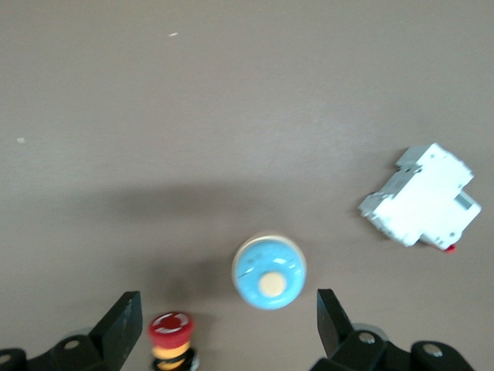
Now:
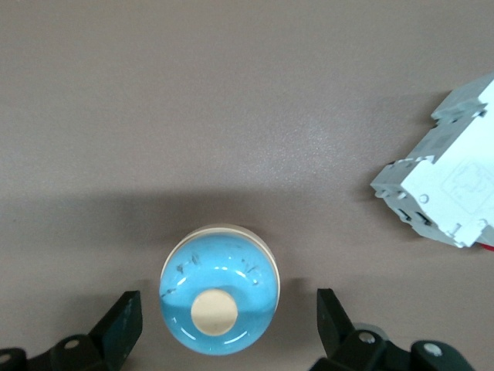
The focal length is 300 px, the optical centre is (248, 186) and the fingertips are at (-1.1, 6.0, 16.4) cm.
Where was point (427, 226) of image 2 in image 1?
[390, 234]
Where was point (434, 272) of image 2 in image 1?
[397, 259]
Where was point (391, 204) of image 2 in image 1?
[370, 220]
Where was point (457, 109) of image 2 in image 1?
[408, 164]
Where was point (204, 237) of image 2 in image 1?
[261, 243]
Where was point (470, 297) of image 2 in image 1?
[419, 274]
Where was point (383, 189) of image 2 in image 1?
[365, 211]
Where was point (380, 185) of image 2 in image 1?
[363, 209]
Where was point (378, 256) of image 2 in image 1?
[363, 251]
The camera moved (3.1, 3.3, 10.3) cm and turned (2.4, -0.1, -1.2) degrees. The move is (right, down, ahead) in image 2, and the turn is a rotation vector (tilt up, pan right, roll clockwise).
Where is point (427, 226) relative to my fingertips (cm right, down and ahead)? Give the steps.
Same point in image 1: (390, 234)
Lens distortion: small
Corrected for the turn = (390, 234) rotated by (-2.4, 0.1, 1.2) degrees = (391, 250)
Disparity in x = 391 - 427 = -36 px
Pixels from centre = 391 - 248 = 143 px
Depth = (focal length * move right - pixels from centre * move ahead) / disparity = (300 * 3.1 - 143 * 10.3) / (-36) = (930 - 1472.9) / (-36) = -542.9 / (-36) = 15.1 cm
Right of the camera = (x - centre x) * depth / focal length = (427 - 248) * 15.1 / 300 = 9.0 cm
Down from the camera = (y - centre y) * depth / focal length = (226 - 186) * 15.1 / 300 = 2.0 cm
From the fingertips = (right, down, depth) - fingertips = (9.0, 2.0, 15.1) - (-1.1, 6.0, 16.4) = (10.1, -4.0, -1.3) cm
Between the fingers? no
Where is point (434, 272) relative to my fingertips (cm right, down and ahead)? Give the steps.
Same point in image 1: (397, 259)
Lens distortion: small
Corrected for the turn = (397, 259) rotated by (-2.4, 0.1, 1.2) degrees = (398, 276)
Disparity in x = 398 - 434 = -36 px
Pixels from centre = 398 - 248 = 150 px
Depth = (focal length * move right - pixels from centre * move ahead) / disparity = (300 * 3.1 - 150 * 10.3) / (-36) = (930 - 1545) / (-36) = -615 / (-36) = 17.1 cm
Right of the camera = (x - centre x) * depth / focal length = (434 - 248) * 17.1 / 300 = 10.6 cm
Down from the camera = (y - centre y) * depth / focal length = (272 - 186) * 17.1 / 300 = 4.9 cm
From the fingertips = (right, down, depth) - fingertips = (10.6, 4.9, 17.1) - (-1.1, 6.0, 16.4) = (11.7, -1.1, 0.7) cm
Between the fingers? no
